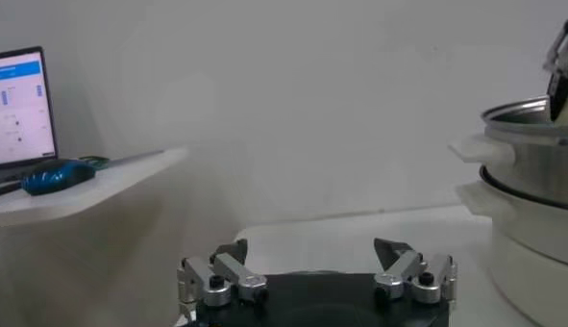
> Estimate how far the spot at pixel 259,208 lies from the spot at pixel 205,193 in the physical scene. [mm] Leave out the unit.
136
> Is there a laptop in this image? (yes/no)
yes
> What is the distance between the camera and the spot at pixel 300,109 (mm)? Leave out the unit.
676
